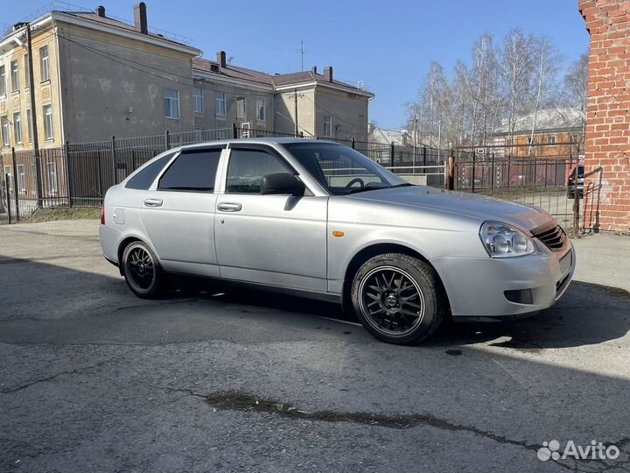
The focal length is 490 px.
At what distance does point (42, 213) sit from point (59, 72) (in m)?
10.1

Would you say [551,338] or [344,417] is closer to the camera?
[344,417]

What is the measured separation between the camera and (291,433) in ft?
8.70

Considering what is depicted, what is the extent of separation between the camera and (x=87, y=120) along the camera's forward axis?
2756 cm

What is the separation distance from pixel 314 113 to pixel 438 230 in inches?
1514

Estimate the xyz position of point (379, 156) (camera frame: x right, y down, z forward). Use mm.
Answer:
(2833, -3527, 21703)

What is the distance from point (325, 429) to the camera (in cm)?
268

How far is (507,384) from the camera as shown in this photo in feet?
10.4

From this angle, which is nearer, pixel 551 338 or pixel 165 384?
pixel 165 384

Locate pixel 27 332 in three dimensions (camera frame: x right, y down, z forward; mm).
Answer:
(-2619, 873, 4488)

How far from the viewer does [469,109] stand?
43312 mm

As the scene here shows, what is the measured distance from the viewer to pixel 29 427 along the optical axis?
277 centimetres

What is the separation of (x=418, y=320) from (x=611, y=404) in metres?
1.32

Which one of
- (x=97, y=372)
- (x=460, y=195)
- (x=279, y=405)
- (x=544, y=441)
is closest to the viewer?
(x=544, y=441)

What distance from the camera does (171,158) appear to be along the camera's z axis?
545 centimetres

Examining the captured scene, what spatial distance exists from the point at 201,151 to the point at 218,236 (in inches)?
41.1

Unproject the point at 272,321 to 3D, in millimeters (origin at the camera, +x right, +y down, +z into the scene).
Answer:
(-398, 800, 4617)

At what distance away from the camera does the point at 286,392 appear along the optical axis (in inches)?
123

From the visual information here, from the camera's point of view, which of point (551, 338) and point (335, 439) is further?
point (551, 338)

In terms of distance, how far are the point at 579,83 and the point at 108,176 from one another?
44.0 meters

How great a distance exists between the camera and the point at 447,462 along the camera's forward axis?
2359mm

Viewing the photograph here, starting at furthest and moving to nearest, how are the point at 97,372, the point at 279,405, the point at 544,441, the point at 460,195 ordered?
the point at 460,195 > the point at 97,372 > the point at 279,405 > the point at 544,441

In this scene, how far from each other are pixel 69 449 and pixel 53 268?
18.9 feet
